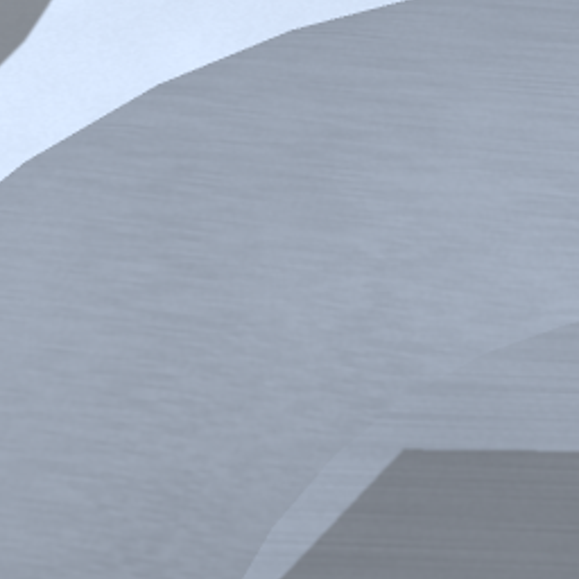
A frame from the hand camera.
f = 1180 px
dist the plate located at (410, 469) to pixel (304, 256)? (Unit: inches)
approx. 1.0 inches

dist pixel (30, 367) to pixel (75, 448)? (Unit: inches)
approx. 0.4 inches

dist pixel (476, 326) to pixel (191, 331)? (Unit: inches)
approx. 1.2 inches

